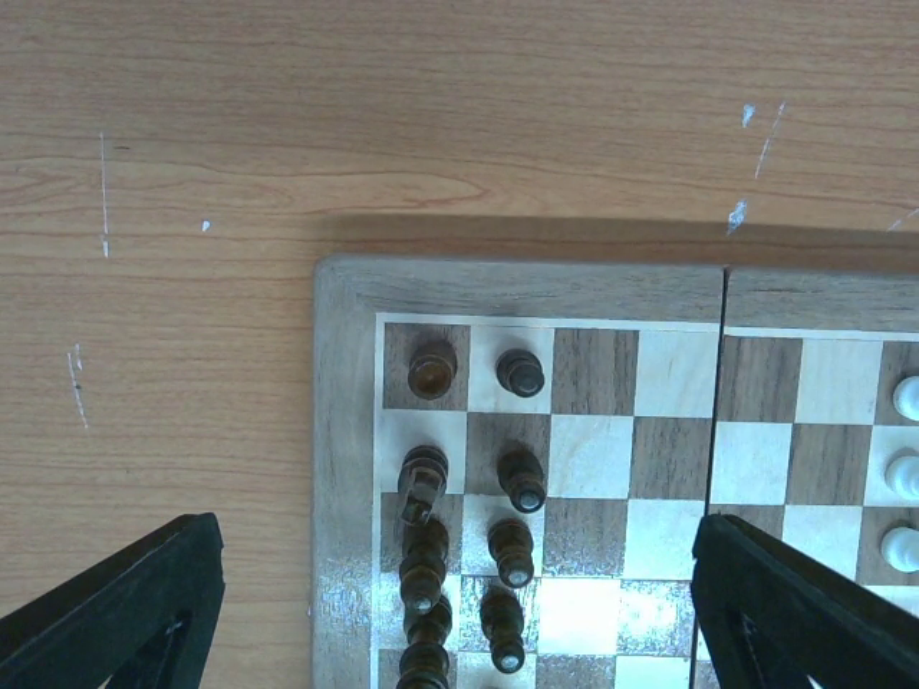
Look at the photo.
Fingertips to the white pawn near (908, 391): how far? No need to be exact. Reply in plain English. I'd put it at 19 cm.
